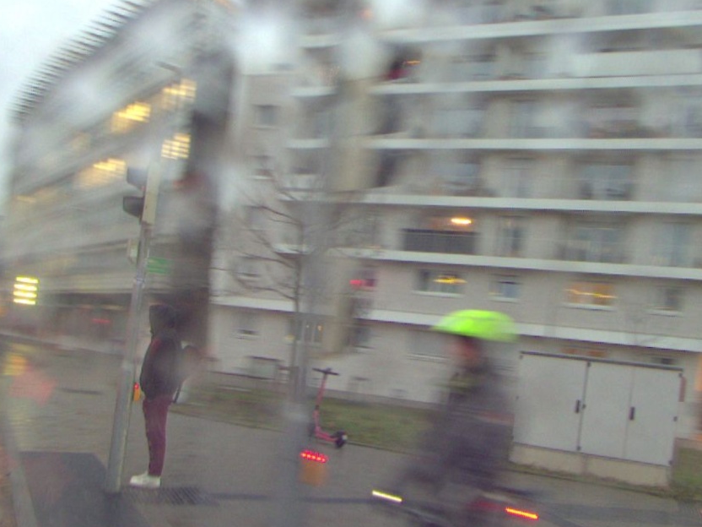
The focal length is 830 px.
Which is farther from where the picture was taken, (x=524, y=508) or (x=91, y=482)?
(x=91, y=482)

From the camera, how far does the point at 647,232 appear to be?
3863 cm

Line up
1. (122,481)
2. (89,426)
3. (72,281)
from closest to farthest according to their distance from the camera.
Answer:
(122,481)
(89,426)
(72,281)

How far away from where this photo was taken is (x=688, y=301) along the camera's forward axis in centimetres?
3746

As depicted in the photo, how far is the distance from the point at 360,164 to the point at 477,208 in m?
38.1

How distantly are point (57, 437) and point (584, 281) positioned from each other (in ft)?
105

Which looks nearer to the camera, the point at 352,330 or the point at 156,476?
the point at 352,330

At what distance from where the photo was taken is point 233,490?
28.6 ft

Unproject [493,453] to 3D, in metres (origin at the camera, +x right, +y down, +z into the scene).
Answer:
(0.65, 0.83, 3.76)

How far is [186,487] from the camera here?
860cm

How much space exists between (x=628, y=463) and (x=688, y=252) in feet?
89.2

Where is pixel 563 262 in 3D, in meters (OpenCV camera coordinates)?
(9.83, 0.02, 39.32)

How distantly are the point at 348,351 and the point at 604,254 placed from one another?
119 ft

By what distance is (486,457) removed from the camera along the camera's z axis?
3.76 metres

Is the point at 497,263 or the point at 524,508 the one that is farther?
the point at 497,263

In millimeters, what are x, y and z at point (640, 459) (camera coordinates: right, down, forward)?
(4558, 2968, 13035)

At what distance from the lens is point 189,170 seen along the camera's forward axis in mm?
50649

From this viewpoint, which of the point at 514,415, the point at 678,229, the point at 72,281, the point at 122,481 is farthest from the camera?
the point at 72,281

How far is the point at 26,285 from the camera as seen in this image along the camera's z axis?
66.0 m

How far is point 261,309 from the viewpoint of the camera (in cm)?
4658

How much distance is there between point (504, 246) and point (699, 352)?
9.99 meters

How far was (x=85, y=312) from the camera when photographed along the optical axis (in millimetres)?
67017

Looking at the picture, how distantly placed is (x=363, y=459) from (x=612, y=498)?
13.6 feet
